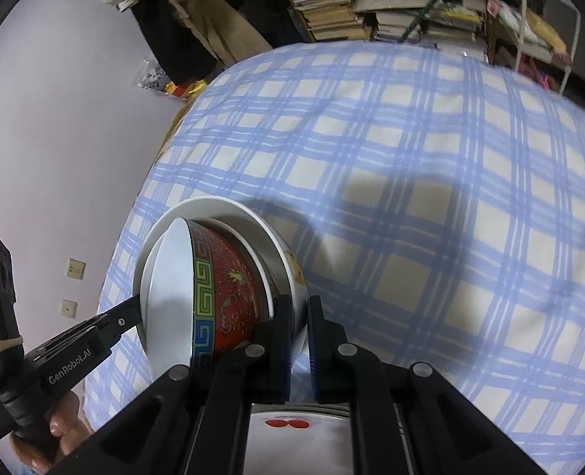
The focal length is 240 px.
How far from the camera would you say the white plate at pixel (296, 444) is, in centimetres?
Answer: 11.9cm
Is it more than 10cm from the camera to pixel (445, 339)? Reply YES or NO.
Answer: YES
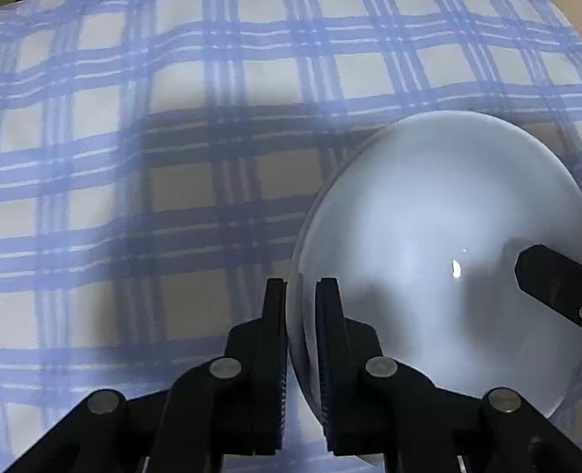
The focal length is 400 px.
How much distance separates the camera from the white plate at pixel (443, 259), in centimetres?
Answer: 15.3cm
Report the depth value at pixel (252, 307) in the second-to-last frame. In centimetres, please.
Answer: 11.0cm
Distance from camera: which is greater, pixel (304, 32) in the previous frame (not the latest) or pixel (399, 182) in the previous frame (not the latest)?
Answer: pixel (304, 32) in the previous frame (not the latest)
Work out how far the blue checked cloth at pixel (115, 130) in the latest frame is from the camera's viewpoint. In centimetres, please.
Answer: 18.6cm
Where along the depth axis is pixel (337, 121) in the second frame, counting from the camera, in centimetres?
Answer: 19.4cm
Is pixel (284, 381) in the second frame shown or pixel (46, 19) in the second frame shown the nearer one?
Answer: pixel (284, 381) in the second frame shown
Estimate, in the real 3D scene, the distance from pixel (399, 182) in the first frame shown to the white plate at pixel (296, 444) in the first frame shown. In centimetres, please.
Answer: 19.7cm
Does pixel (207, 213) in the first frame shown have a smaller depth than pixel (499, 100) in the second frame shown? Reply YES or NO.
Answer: YES
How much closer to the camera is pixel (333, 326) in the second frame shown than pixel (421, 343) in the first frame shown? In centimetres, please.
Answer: 2.7cm
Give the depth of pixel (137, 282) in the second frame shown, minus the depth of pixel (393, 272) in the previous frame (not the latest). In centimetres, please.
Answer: 2.6cm
